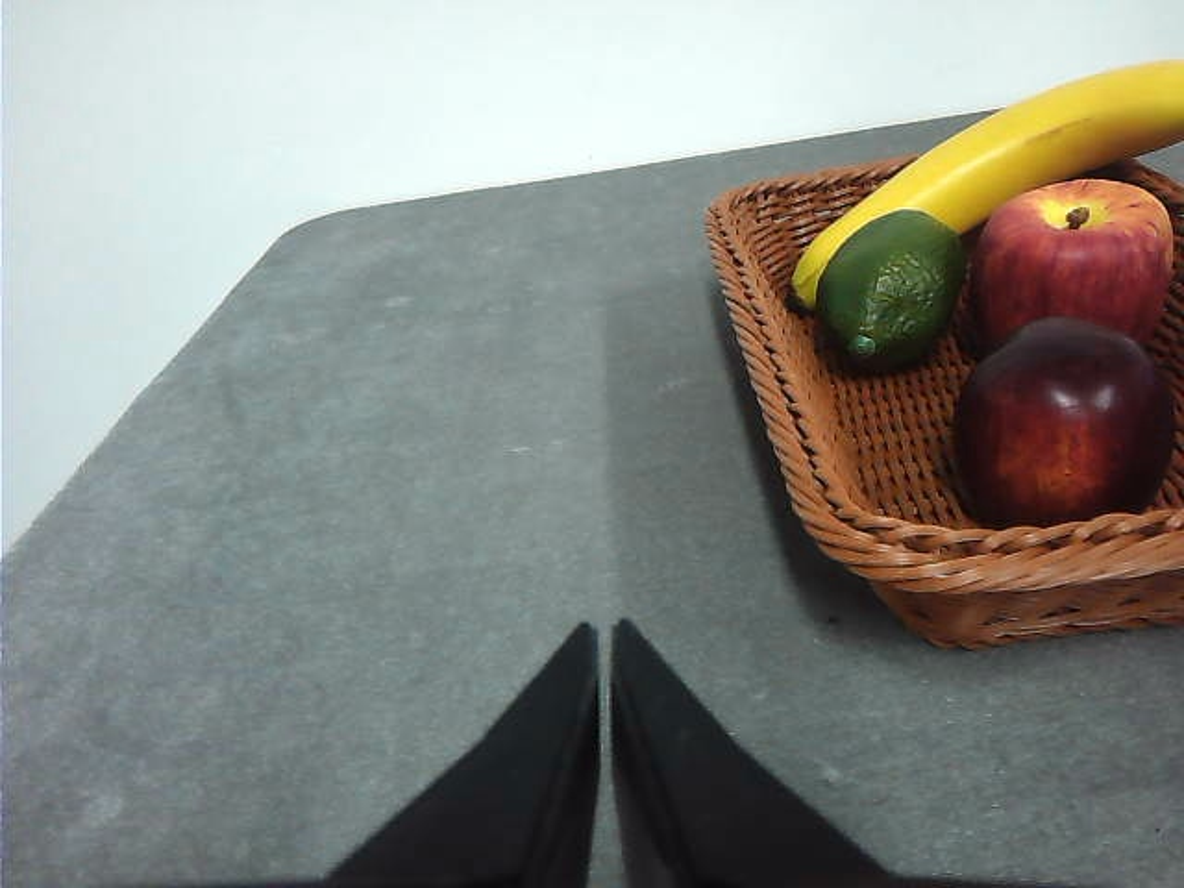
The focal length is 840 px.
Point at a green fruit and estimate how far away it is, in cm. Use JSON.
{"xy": [890, 285], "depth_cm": 33.4}
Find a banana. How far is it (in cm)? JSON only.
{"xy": [1123, 111], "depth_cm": 35.4}
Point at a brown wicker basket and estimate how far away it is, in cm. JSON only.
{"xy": [861, 443], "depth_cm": 32.7}
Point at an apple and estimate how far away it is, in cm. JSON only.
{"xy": [1062, 415], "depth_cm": 24.5}
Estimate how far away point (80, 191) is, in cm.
69.7
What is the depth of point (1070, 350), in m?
0.251
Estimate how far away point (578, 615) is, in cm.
28.7
